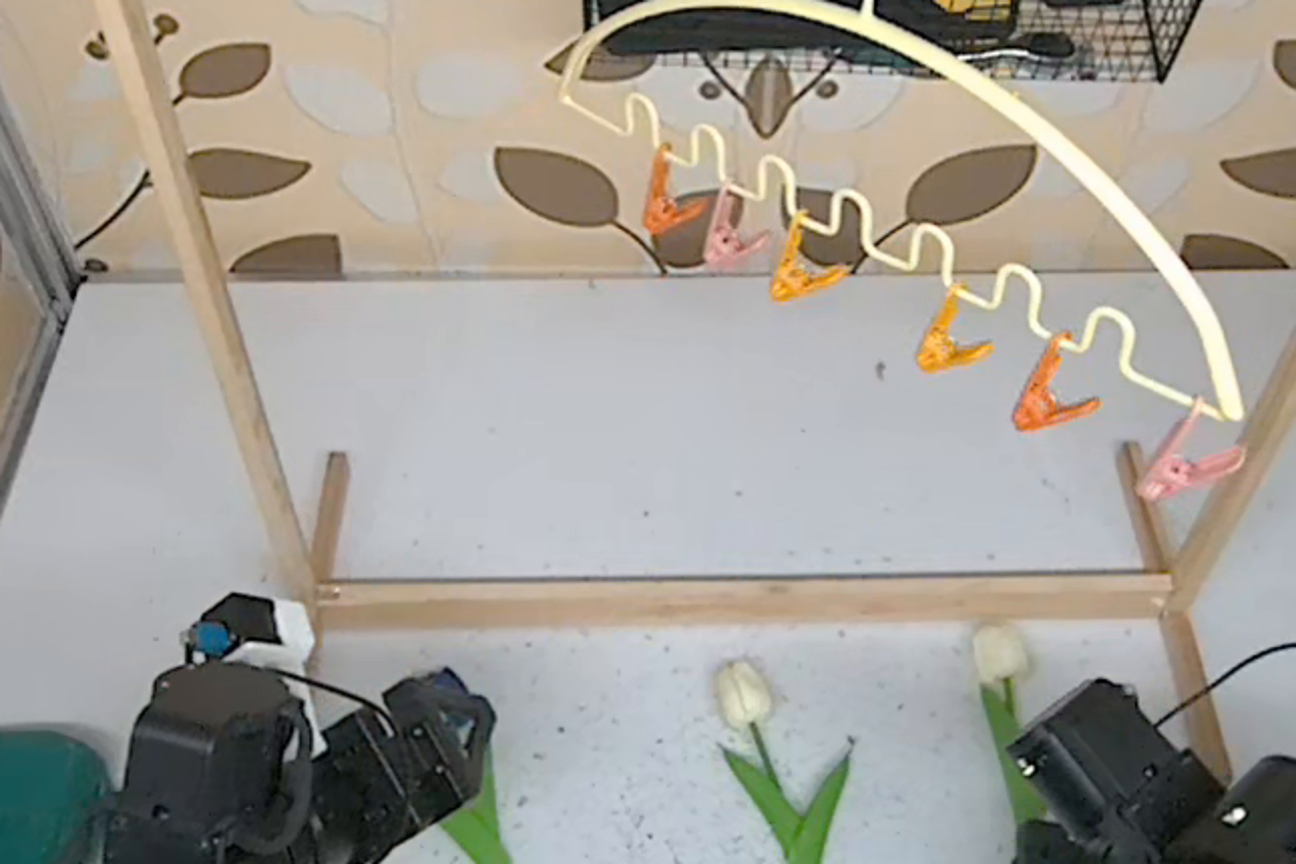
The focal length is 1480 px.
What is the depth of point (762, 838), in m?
0.93
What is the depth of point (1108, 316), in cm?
65.4
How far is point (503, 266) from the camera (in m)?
1.25
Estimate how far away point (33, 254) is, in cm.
121.2
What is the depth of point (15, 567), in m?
1.08
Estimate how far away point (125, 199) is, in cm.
121.4
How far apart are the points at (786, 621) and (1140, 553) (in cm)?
26.1
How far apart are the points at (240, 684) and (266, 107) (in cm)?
62.9
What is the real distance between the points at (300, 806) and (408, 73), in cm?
63.8
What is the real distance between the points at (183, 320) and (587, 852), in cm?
41.1
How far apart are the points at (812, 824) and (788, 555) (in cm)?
21.1
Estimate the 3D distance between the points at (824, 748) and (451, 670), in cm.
25.3
